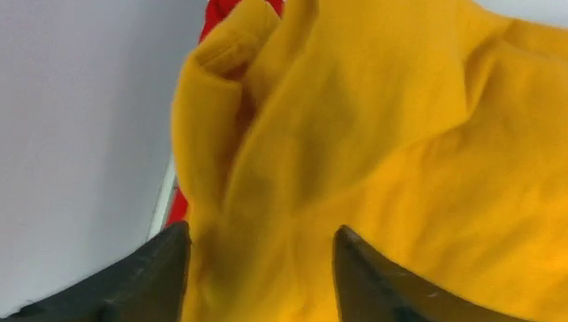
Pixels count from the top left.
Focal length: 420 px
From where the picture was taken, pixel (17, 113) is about 20.8 cm away.
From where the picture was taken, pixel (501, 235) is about 19.0 cm away.
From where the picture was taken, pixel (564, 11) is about 23.2 cm away.
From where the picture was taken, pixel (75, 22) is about 22.6 cm away.
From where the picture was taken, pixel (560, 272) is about 18.5 cm away.
